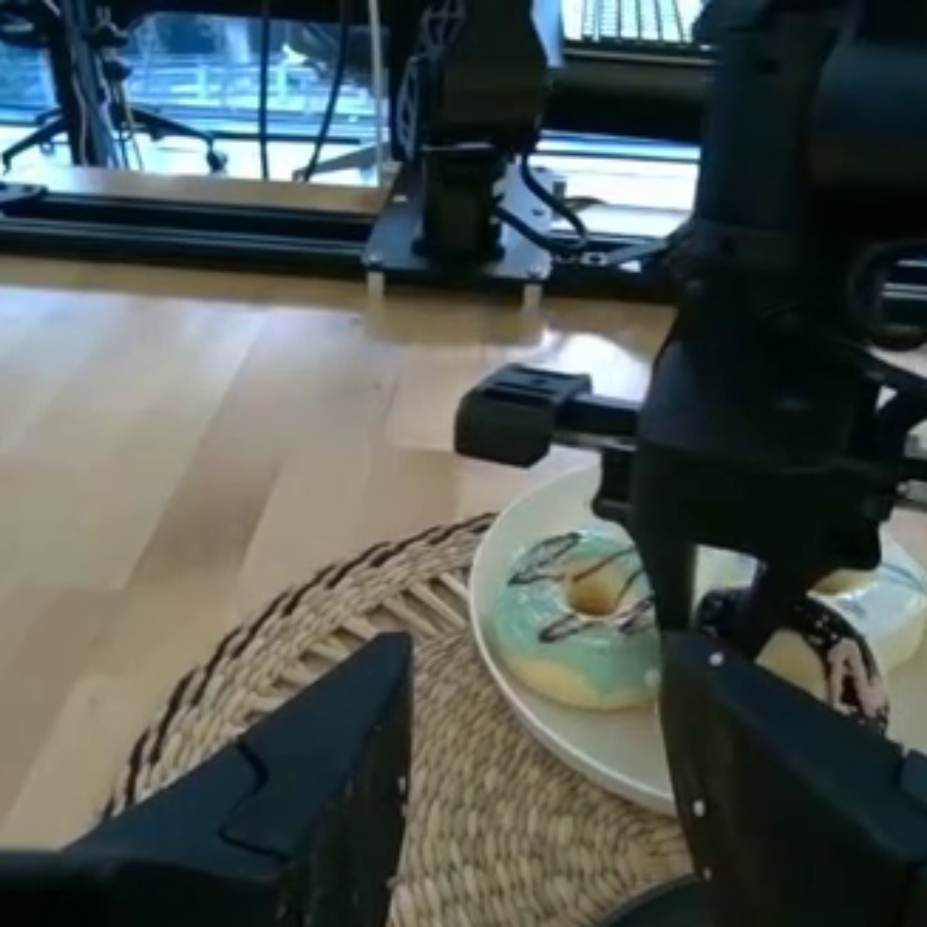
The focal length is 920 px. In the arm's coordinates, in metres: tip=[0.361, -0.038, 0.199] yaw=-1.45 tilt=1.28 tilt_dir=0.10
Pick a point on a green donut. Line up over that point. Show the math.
Green donut: at (571, 630)
Where the gripper would land: below the picture
Error right in the picture ~ 0.040 m
Error up in the picture ~ 0.174 m
Picture right, in the arm's axes = (cos(yaw), sin(yaw)) = (cos(-1.45), sin(-1.45)) = (0.121, -0.993)
Picture up, in the arm's axes = (-sin(yaw), cos(yaw)) = (0.993, 0.121)
Move = error right * picture right + error up * picture up = 0.040 * (0.121, -0.993) + 0.174 * (0.993, 0.121) = (0.178, -0.019) m
Target = tip + move = (0.361, -0.038) + (0.178, -0.019) = (0.539, -0.057) m
Distance to move = sqrt(0.178**2 + (-0.019)**2) = 0.179 m
Lined up before the move (within 0.02 m)? 0.179 >= 0.02, so no
